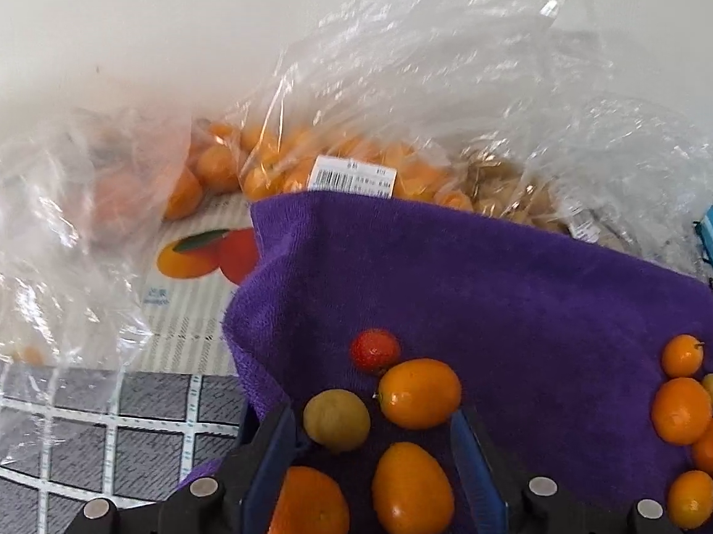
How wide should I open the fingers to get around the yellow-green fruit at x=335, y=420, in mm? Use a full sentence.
Width-wise, the yellow-green fruit at x=335, y=420 comes in at 28 mm.
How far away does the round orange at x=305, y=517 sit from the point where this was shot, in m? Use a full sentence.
The round orange at x=305, y=517 sits 0.115 m from the camera.
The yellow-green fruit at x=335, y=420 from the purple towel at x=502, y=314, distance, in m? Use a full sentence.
The distance separating the yellow-green fruit at x=335, y=420 and the purple towel at x=502, y=314 is roughly 0.124 m.
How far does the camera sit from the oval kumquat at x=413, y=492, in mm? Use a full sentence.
In this image, the depth of the oval kumquat at x=413, y=492 is roughly 129 mm.
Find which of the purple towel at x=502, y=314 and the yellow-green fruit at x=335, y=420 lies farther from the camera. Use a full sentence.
Of the purple towel at x=502, y=314 and the yellow-green fruit at x=335, y=420, the more remote from the camera is the purple towel.
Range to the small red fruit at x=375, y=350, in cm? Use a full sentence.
The small red fruit at x=375, y=350 appears at a camera distance of 17.3 cm.
